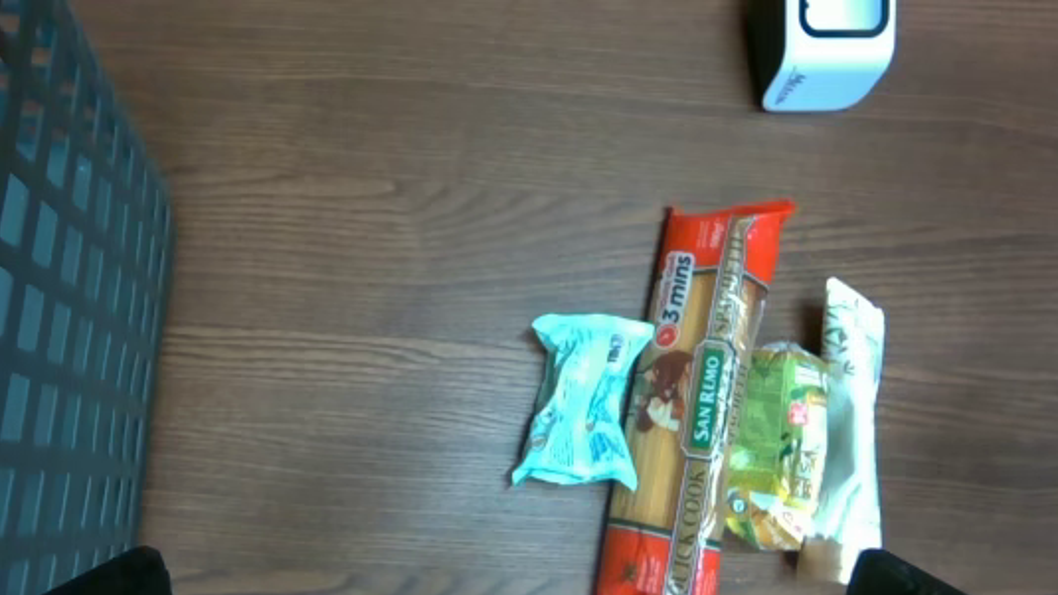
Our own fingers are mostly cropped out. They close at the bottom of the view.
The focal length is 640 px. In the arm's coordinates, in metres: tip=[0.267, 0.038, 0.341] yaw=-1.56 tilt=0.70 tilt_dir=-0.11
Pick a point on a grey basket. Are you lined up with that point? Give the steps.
Grey basket: pixel (16, 250)
Where the gripper would land if lowered straight down: (438, 529)
Gap right in the picture ≈ -0.167 m
Gap up in the picture ≈ 0.104 m
Picture right, in the arm's axes = (cos(yaw), sin(yaw)) = (cos(-1.56), sin(-1.56)) = (0.011, -1.000)
Picture up, in the arm's axes = (-sin(yaw), cos(yaw)) = (1.000, 0.011)
Move = gap right × picture right + gap up × picture up = -0.167 × (0.011, -1.000) + 0.104 × (1.000, 0.011) = (0.102, 0.168) m
Target = tip + move = (0.267, 0.038) + (0.102, 0.168) = (0.369, 0.206) m
Distance to move = √(0.102² + 0.168²) = 0.197 m
Lined up (within 0.02 m)? 0.197 ≥ 0.02, so no
